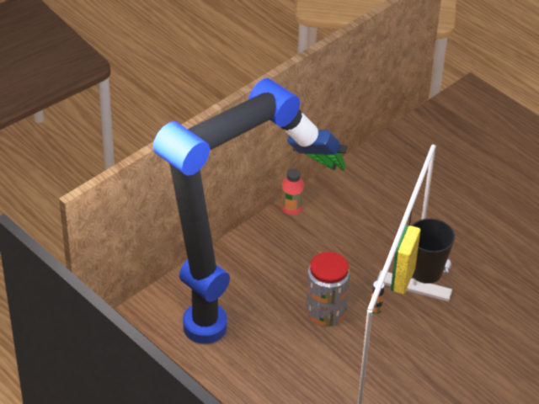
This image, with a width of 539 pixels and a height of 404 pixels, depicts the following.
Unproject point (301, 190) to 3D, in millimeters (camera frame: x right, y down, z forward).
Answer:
(72, -25, 3422)

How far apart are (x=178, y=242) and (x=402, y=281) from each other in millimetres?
788

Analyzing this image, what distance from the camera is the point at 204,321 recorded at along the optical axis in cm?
317.0

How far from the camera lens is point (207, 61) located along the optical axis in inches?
187.77

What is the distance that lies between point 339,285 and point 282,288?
0.20m

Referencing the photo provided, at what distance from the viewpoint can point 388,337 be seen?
3220 mm

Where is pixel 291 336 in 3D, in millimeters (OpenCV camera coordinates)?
(47, 280, 3215)

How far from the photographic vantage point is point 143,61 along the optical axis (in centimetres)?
476.2

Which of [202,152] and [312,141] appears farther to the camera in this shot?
[312,141]

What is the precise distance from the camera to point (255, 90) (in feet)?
9.99

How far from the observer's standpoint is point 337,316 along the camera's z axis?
3214mm

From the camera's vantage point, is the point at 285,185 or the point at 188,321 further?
the point at 285,185

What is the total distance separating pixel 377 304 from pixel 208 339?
1.655 feet

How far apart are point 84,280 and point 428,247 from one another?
0.79 m

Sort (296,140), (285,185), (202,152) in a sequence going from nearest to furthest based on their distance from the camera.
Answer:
(202,152)
(296,140)
(285,185)

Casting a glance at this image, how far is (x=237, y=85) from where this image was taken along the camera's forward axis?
4692 mm

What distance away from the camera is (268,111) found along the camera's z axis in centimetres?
299.5
